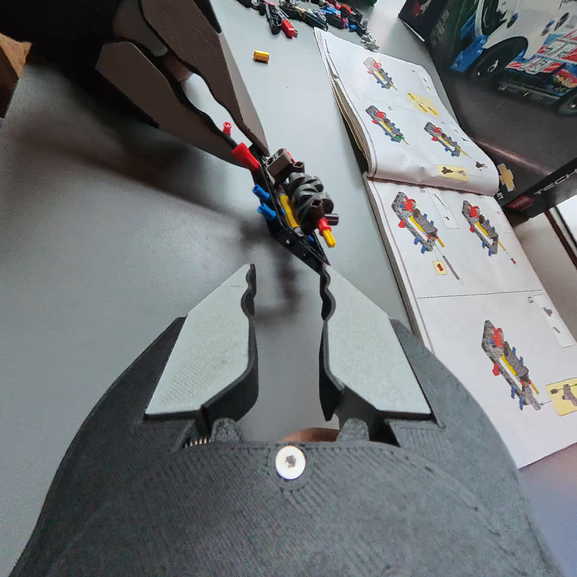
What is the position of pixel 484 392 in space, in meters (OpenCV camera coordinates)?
(0.156, 0.082, 0.197)

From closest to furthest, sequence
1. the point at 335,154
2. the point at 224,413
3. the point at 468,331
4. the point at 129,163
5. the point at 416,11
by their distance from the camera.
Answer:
1. the point at 224,413
2. the point at 129,163
3. the point at 468,331
4. the point at 335,154
5. the point at 416,11

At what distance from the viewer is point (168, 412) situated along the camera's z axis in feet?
0.205

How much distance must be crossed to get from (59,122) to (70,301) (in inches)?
5.39

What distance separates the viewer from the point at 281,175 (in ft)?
0.512

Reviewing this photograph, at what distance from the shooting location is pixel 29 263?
14.0 cm

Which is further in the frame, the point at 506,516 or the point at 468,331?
the point at 468,331

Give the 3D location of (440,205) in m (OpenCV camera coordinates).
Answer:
(0.166, -0.091, 0.272)

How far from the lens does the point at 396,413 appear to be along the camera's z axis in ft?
0.205

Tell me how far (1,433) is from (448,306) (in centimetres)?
29.5

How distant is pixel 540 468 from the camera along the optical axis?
190 mm

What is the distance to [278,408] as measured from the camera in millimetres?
150

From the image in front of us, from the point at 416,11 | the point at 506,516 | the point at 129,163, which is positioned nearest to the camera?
the point at 506,516

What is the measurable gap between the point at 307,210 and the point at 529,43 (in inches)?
15.81

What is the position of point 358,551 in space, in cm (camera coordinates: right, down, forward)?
(1.1, 4.1, 3.9)

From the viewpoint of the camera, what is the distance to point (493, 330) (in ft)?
0.742

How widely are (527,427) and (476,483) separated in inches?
8.75

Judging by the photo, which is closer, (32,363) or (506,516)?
(506,516)

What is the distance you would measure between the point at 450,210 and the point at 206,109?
26.7cm

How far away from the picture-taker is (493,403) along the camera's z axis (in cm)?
19.6

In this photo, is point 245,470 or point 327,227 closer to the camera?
point 245,470

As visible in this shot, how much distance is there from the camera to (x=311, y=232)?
5.88 inches

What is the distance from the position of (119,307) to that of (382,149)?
268 millimetres
